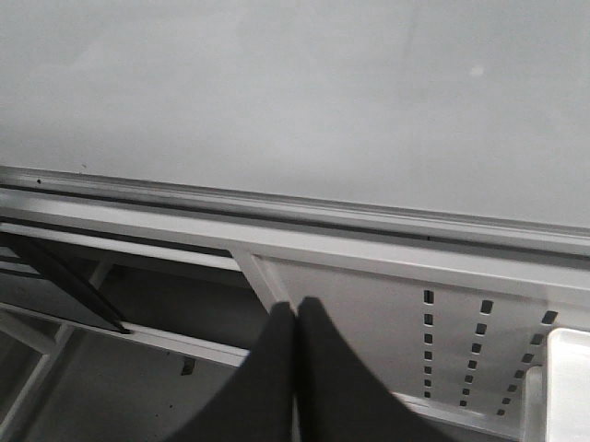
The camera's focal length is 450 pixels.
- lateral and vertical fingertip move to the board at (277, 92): left: 9 millimetres and up: 49 millimetres
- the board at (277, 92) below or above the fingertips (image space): above
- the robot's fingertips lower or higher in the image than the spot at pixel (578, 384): higher
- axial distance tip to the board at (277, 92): 120 millimetres
